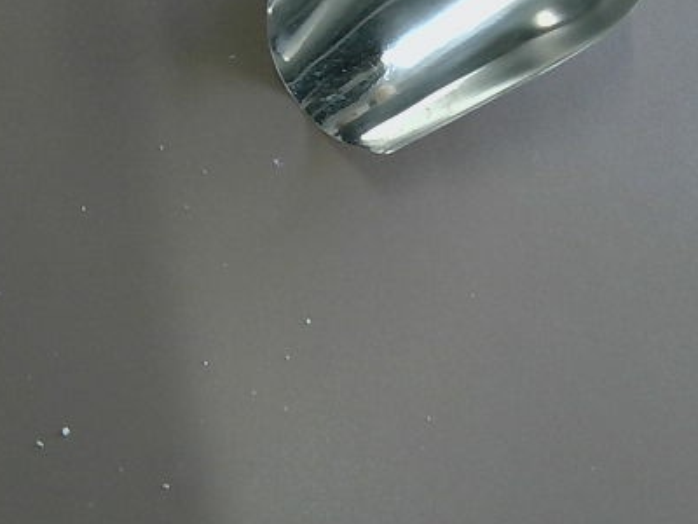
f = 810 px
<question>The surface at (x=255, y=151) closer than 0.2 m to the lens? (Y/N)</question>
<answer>N</answer>
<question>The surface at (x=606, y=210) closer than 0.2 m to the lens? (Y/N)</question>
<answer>N</answer>
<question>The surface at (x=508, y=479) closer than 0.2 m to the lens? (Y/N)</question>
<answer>N</answer>
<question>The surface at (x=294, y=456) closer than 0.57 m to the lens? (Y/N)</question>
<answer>Y</answer>
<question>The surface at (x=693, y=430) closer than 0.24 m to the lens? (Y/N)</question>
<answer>N</answer>
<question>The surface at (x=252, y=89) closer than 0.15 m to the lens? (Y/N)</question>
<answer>N</answer>
